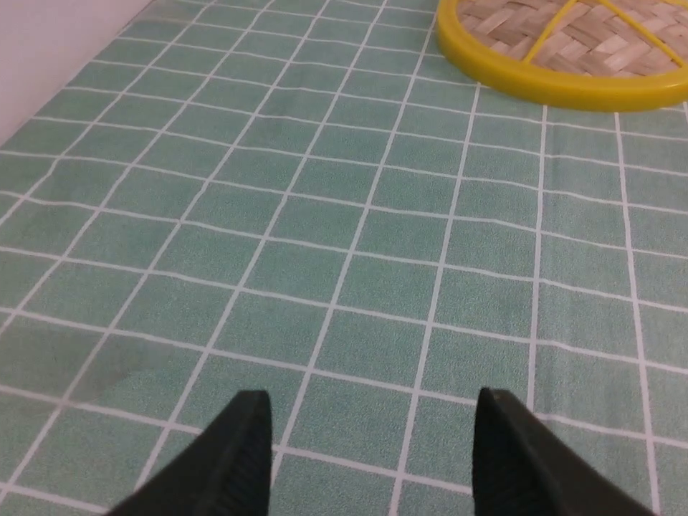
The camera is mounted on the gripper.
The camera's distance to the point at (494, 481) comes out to 11.2 cm.
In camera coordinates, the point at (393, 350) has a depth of 31.2 cm.
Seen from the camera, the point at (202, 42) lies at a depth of 54.5 cm.
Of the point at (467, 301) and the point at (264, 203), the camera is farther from the point at (264, 203).
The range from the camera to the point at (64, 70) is 50.8 cm.
